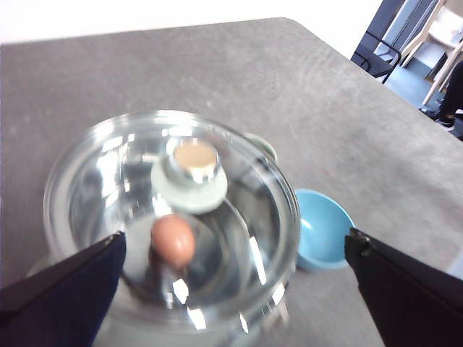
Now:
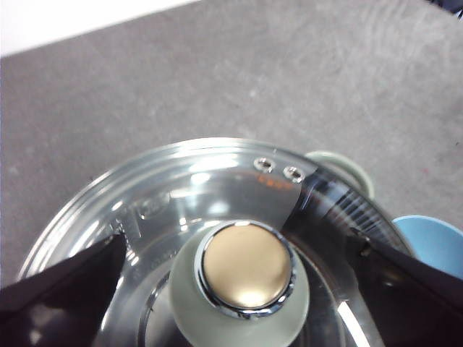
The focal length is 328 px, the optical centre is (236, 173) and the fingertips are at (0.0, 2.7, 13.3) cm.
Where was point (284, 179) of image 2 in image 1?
[222, 138]
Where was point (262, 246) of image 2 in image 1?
[203, 153]
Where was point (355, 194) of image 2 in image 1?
[265, 157]
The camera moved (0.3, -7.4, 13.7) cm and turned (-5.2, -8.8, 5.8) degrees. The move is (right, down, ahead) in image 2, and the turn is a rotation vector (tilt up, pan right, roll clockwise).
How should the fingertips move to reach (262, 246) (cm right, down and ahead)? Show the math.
In image 1: (203, 153)
Lens distortion: small
With the camera's turn undone = (203, 153) rotated by (5.2, 8.8, -5.8) degrees = (250, 124)
Parallax in y = 124 − 246 = -122 px
Pixels from centre = 124 − 173 = -49 px
Depth = (focal length × move down − pixels from centre × move ahead) / parallax = (328 × (-7.4) − (-49) × 13.7) / (-122) = (-2427.2 − (-671.3)) / (-122) = -1755.9 / (-122) = 14.4 cm
Right of the camera = (x − centre x) × depth / focal length = (262 − 236) × 14.4 / 328 = 1.1 cm
Down from the camera = (y − centre y) × depth / focal length = (246 − 173) × 14.4 / 328 = 3.2 cm
From the fingertips = (right, down, depth) − fingertips = (1.1, 3.2, 14.4) − (0.0, 2.7, 13.3) = (1.1, 0.5, 1.1) cm
Between the fingers? maybe
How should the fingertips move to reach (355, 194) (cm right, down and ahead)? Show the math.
In image 1: (265, 157)
Lens distortion: small
With the camera's turn undone = (265, 157) rotated by (5.2, 8.8, -5.8) degrees = (314, 121)
Parallax in y = 121 − 194 = -73 px
Pixels from centre = 121 − 173 = -52 px
Depth = (focal length × move down − pixels from centre × move ahead) / parallax = (328 × (-7.4) − (-52) × 13.7) / (-73) = (-2427.2 − (-712.4)) / (-73) = -1714.8 / (-73) = 23.5 cm
Right of the camera = (x − centre x) × depth / focal length = (355 − 236) × 23.5 / 328 = 8.5 cm
Down from the camera = (y − centre y) × depth / focal length = (194 − 173) × 23.5 / 328 = 1.5 cm
From the fingertips = (right, down, depth) − fingertips = (8.5, 1.5, 23.5) − (0.0, 2.7, 13.3) = (8.5, -1.2, 10.2) cm
Between the fingers? no
